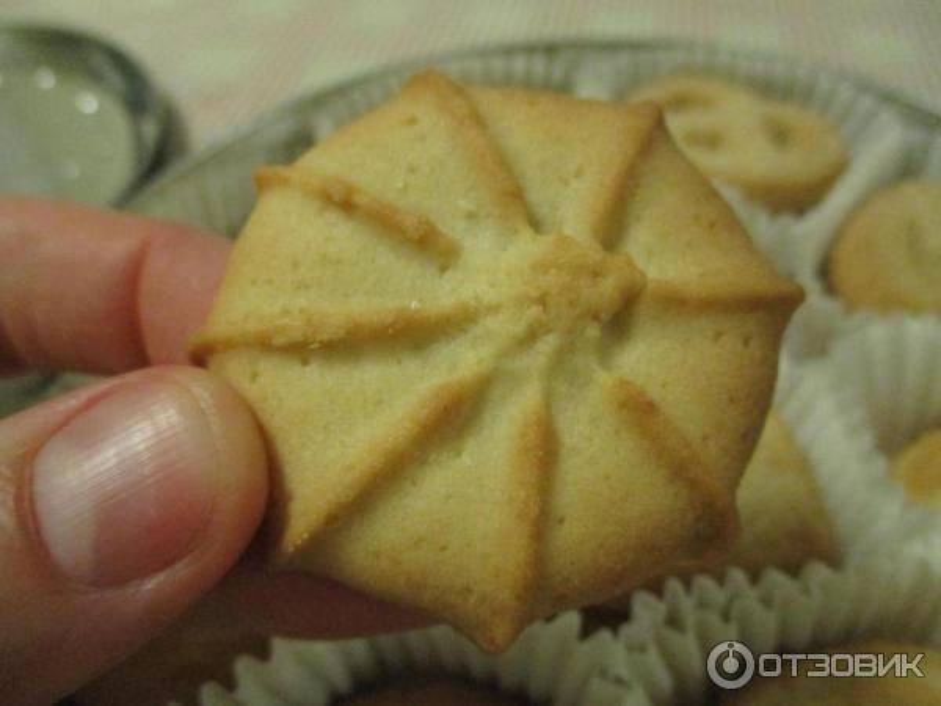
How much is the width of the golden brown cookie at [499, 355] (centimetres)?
4.4 cm
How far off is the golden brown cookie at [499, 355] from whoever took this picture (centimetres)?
11.9 cm
